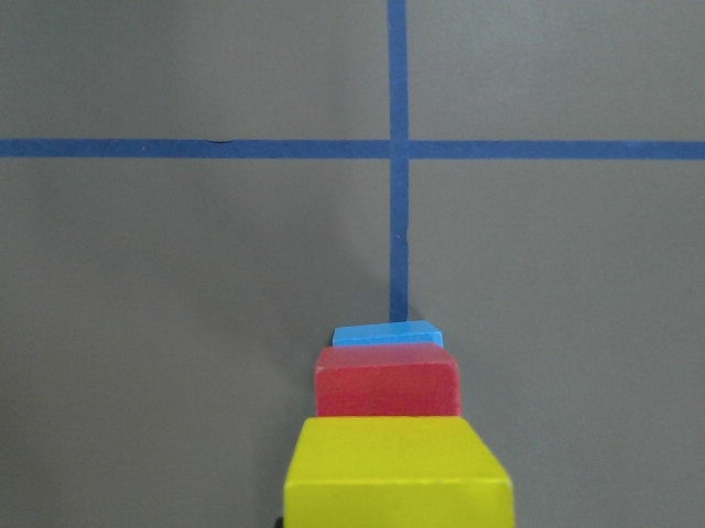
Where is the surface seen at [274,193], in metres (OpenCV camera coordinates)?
(-0.042, -0.039, 0.275)

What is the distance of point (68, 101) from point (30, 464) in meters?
0.198

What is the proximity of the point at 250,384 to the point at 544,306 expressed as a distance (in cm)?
16.5

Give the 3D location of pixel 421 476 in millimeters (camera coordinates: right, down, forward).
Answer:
(17, 53, 129)

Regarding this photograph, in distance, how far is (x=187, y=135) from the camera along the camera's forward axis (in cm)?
27.5

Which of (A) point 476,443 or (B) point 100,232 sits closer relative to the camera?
(A) point 476,443

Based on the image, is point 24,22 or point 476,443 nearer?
point 476,443

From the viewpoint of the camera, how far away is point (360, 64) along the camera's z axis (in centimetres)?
27.4

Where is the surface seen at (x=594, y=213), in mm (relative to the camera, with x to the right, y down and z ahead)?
(130, -28, 276)

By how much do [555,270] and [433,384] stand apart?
13.1 centimetres

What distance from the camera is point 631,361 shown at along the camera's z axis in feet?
0.908

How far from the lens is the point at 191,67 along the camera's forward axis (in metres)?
0.274

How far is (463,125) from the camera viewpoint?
10.83 inches

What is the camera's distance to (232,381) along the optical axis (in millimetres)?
277

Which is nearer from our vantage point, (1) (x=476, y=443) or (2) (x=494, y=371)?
(1) (x=476, y=443)

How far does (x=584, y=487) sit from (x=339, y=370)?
18.3 cm

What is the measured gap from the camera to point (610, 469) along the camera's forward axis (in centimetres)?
27.8

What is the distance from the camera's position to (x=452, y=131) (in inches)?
10.83

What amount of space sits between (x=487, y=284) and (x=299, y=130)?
5.17 inches

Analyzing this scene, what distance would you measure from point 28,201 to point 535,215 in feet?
0.898

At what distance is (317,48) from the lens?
27.4 cm
